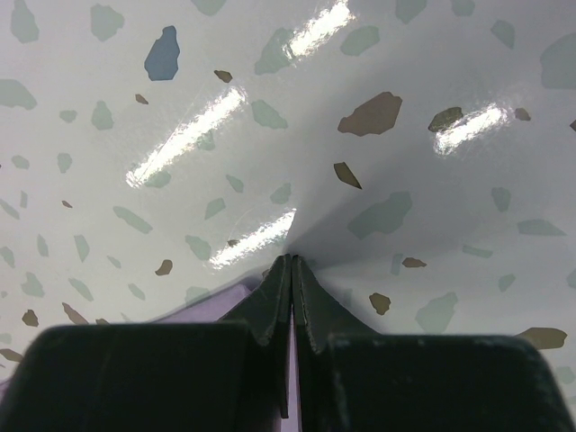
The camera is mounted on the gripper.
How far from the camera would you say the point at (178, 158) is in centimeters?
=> 13.8
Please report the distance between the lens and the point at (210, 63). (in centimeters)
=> 11.6
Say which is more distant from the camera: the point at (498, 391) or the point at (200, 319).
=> point at (200, 319)
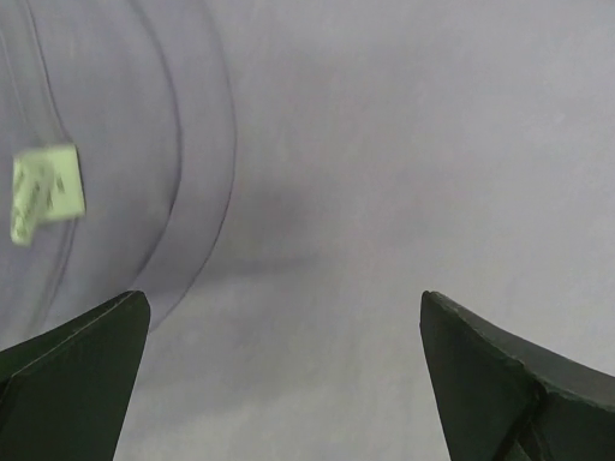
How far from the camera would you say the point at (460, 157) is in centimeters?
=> 20.9
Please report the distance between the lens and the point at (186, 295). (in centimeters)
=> 19.0
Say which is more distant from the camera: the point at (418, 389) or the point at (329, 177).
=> point at (418, 389)
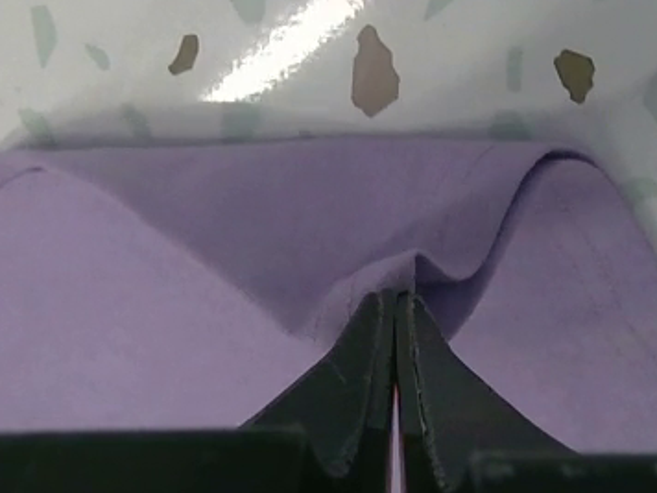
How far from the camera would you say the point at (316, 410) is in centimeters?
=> 8.8
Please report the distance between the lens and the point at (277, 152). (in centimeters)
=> 19.8
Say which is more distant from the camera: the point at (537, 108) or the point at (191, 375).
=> point at (191, 375)
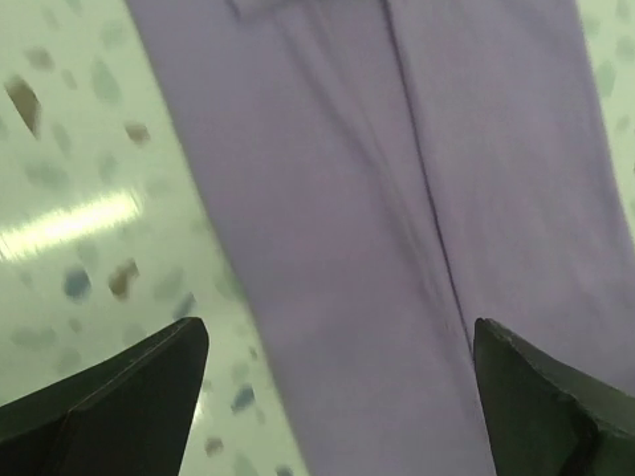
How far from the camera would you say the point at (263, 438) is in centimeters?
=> 28.5
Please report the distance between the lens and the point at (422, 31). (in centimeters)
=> 28.9
